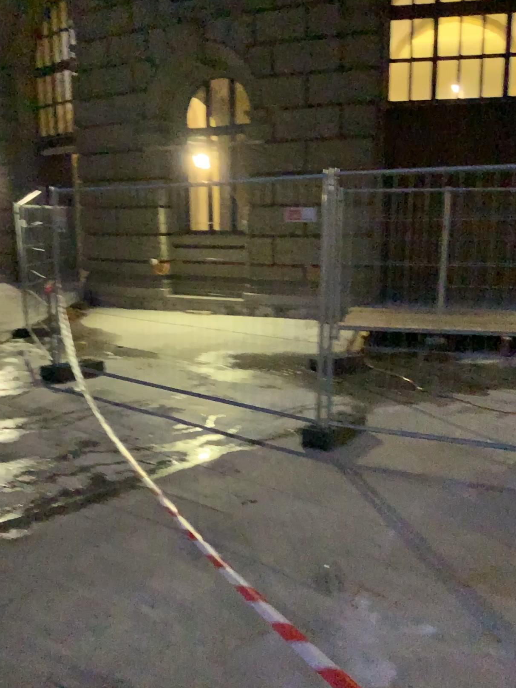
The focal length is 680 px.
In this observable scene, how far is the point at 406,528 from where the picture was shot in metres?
3.56

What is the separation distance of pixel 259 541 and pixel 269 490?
708 mm

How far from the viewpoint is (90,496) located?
3958 mm

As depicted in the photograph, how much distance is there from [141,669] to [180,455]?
242 centimetres

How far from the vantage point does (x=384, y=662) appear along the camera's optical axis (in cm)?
241

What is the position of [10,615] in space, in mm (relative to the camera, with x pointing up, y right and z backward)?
(-1094, -998, -2722)

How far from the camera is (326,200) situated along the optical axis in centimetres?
469

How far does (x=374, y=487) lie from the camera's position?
13.6ft

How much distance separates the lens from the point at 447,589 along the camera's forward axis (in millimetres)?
2936

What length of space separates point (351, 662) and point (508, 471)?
7.73 ft

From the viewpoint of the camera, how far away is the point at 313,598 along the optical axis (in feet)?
9.35

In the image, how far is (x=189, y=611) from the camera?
9.04 feet

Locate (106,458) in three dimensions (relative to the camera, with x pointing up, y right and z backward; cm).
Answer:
(-78, -103, -463)

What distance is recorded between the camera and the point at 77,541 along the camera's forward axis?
133 inches

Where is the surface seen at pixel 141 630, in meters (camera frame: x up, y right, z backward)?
(-1.11, -0.45, -2.61)
